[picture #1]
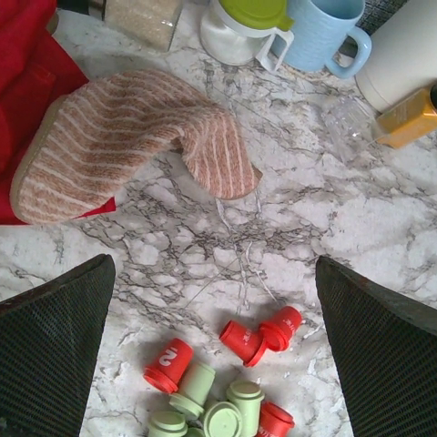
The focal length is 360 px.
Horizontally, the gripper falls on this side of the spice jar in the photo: left
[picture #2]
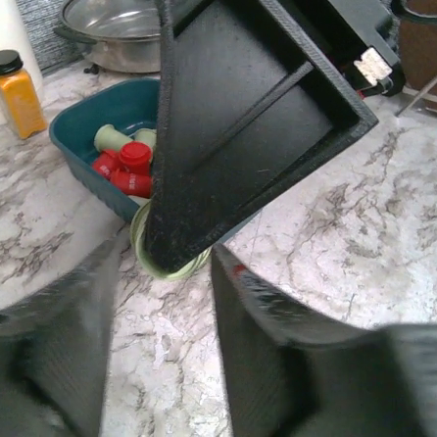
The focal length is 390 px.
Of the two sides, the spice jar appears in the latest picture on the left.
